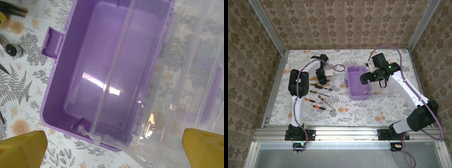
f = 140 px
Query: So how far away from us is the open box near (54,101) in this picture?
a: 50 centimetres b: 25 centimetres
Result: b
Query: How much distance separates the camera from the spot at (20,29)?
a: 31 centimetres b: 48 centimetres c: 74 centimetres
Result: a
Query: How far is it from the spot at (113,129) over to the open box near (54,101)?
a: 13 centimetres b: 84 centimetres c: 24 centimetres d: 45 centimetres
Result: a
Query: how far away is the spot at (113,129) from the camera in this shot
a: 45 centimetres b: 73 centimetres c: 28 centimetres
Result: c
Query: Is the spot at (51,11) less than 20 centimetres out from the lens?
a: Yes b: No
Result: b
Query: Which one is closer to the lens, the spot at (169,10) or the spot at (168,112), in this image?
a: the spot at (168,112) b: the spot at (169,10)
Result: b
Query: please estimate depth for the spot at (146,49)
a: 121 centimetres b: 28 centimetres c: 58 centimetres d: 13 centimetres
Result: b
